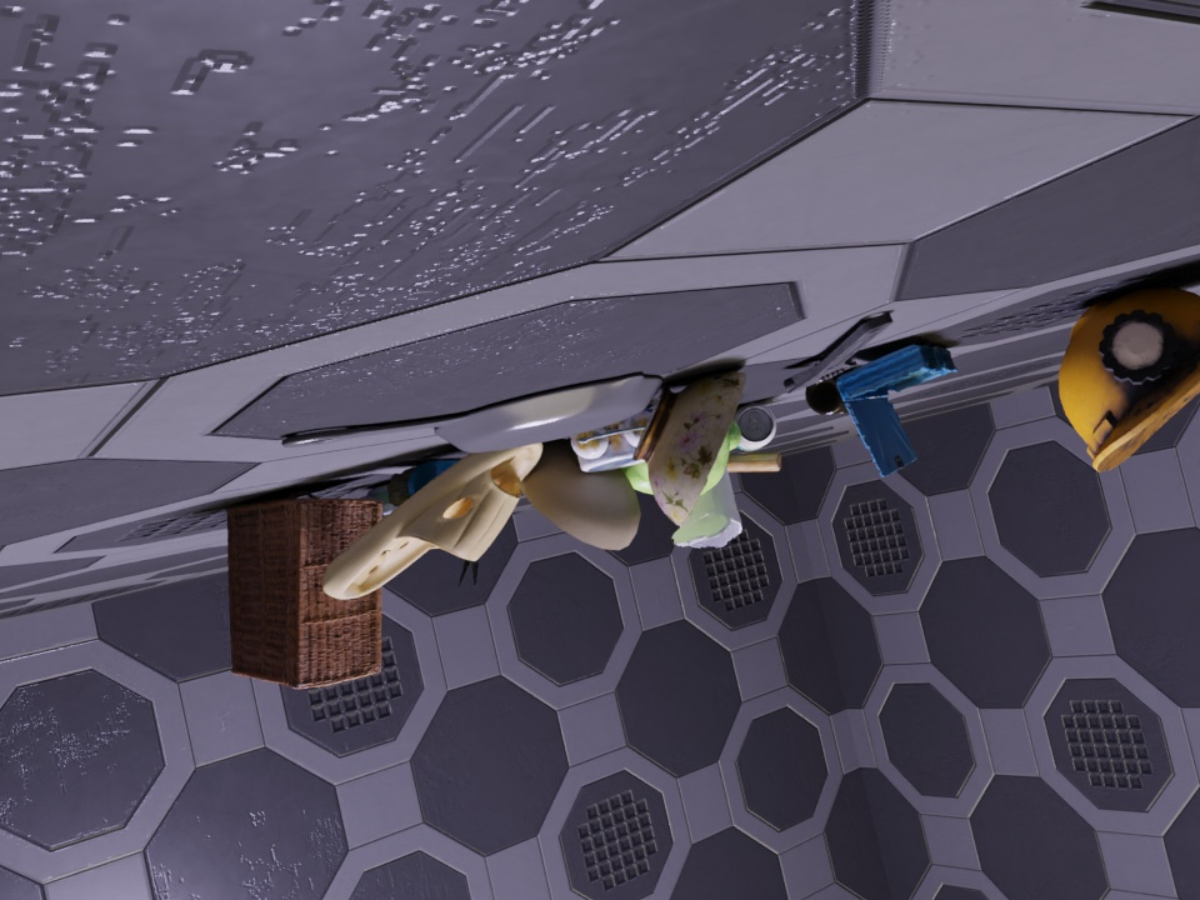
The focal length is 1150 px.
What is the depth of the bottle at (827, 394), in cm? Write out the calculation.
Endpoints: (830, 377), (830, 415)
True size ≈ 4.3 cm
Size in pixels = 415 − 377 = 38 px
Distance = focal length × true size ÷ size in pixels = 1150 × 4.3 ÷ 38 = 130.1 cm
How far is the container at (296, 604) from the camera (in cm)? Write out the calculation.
Endpoints: (304, 498), (304, 688)
True size ≈ 19.6 cm
Size in pixels = 688 − 498 = 190 px
Distance = focal length × true size ÷ size in pixels = 1150 × 19.6 ÷ 190 = 118.6 cm
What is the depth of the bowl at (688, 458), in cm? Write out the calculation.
Endpoints: (737, 371), (671, 521)
True size ≈ 14.4 cm
Size in pixels = √((737 − 671)² + (521 − 371)²) = 164 px
Distance = focal length × true size ÷ size in pixels = 1150 × 14.4 ÷ 164 = 101.0 cm
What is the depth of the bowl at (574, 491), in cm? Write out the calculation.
Endpoints: (523, 479), (636, 536)
True size ≈ 13.3 cm
Size in pixels = √((636 − 523)² + (536 − 479)²) = 127 px
Distance = focal length × true size ÷ size in pixels = 1150 × 13.3 ÷ 127 = 120.4 cm
